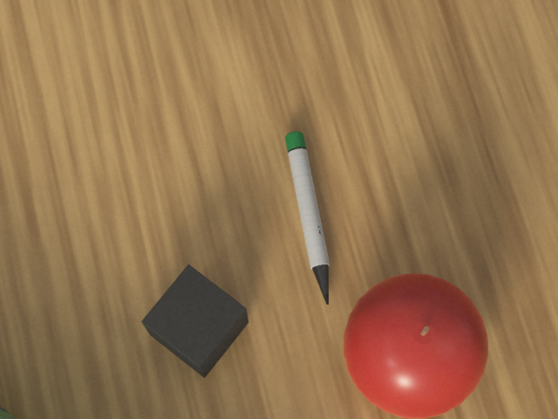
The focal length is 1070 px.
Estimate the camera's range to the block located at (196, 320). Use cm. Number only.
51.4

what depth is the surface at (443, 284) at
Use cm. Number only.
50.3

What depth does the camera see the pen located at (309, 209) at (cm)? Number only.
55.8

Is the surface at (205, 130) nearer the camera than the surface at (417, 284), or is it the reverse?
surface at (417, 284)

Camera distance of the surface at (173, 275) (cm)? Number only.
55.8

depth of the surface at (44, 160)
Use cm. Number only.
57.7

